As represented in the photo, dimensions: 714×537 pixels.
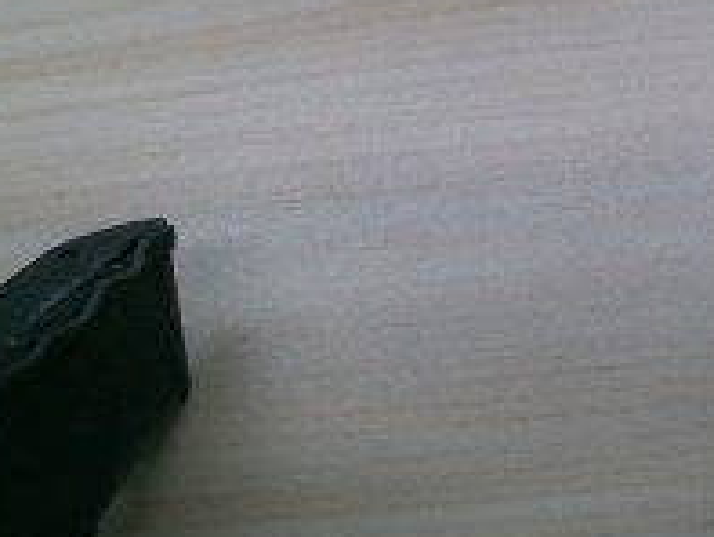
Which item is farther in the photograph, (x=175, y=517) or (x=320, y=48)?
(x=320, y=48)

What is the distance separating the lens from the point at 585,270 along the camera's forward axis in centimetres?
10.2

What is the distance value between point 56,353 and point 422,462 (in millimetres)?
45

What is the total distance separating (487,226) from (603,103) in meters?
0.027

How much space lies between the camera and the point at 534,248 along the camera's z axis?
0.104 meters

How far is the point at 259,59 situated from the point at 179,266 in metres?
0.035

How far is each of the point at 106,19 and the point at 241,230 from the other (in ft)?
0.146

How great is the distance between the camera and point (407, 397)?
0.327 feet

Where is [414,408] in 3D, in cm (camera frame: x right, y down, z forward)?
(0.8, 1.7, 9.9)

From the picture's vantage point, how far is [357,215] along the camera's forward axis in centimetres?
11.0

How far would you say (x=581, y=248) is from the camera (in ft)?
0.338

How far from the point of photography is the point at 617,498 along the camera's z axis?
0.091 m

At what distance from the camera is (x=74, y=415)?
7.3 centimetres

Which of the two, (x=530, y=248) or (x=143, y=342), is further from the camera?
(x=530, y=248)

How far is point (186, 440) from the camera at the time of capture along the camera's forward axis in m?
0.102

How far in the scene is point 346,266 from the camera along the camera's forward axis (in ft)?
0.352

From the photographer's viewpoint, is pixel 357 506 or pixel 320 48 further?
pixel 320 48

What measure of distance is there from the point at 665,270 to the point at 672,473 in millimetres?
26

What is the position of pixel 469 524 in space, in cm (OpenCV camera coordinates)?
(1.3, 3.0, 9.3)

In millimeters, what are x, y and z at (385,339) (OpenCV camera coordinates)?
(4, 9, 103)

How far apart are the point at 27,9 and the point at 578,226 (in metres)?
0.093
